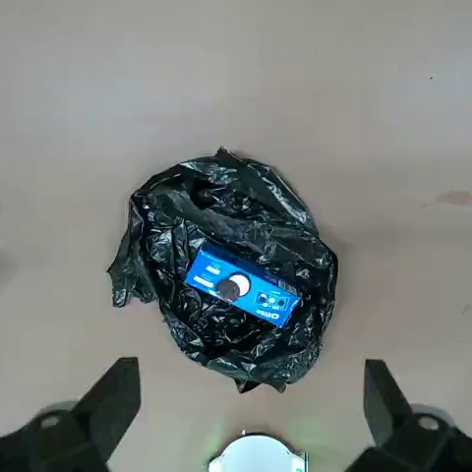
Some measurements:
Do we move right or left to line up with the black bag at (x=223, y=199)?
left
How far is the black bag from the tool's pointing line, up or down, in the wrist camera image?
6.1 cm up
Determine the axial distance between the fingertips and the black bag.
38.3 cm
